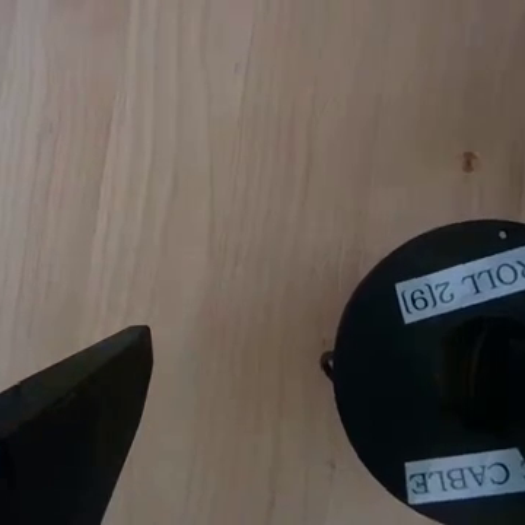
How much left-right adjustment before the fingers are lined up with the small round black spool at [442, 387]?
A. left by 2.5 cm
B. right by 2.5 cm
B
